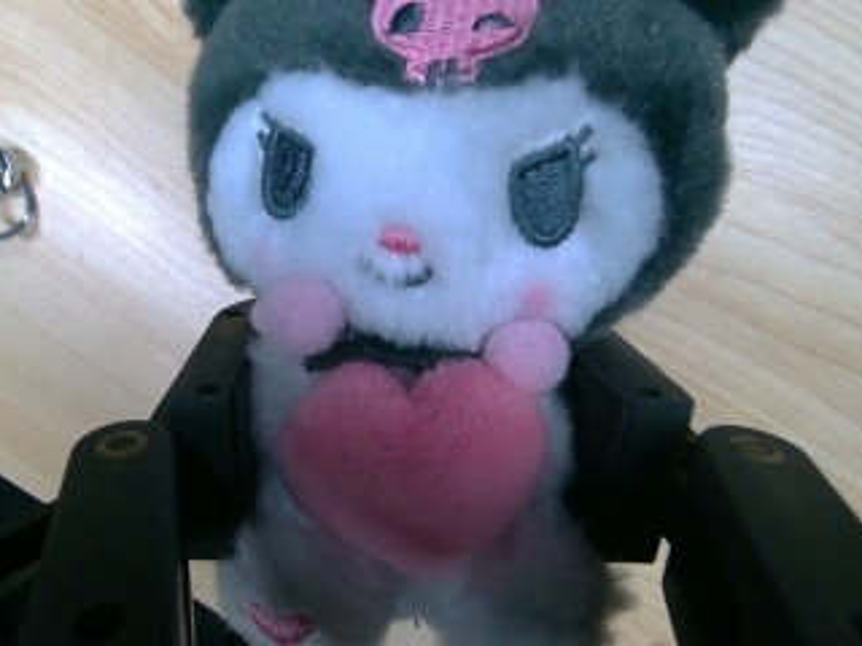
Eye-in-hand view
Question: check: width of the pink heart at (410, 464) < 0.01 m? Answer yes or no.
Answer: no

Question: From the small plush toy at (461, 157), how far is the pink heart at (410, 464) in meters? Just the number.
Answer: 0.037

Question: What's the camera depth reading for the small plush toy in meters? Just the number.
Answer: 0.067

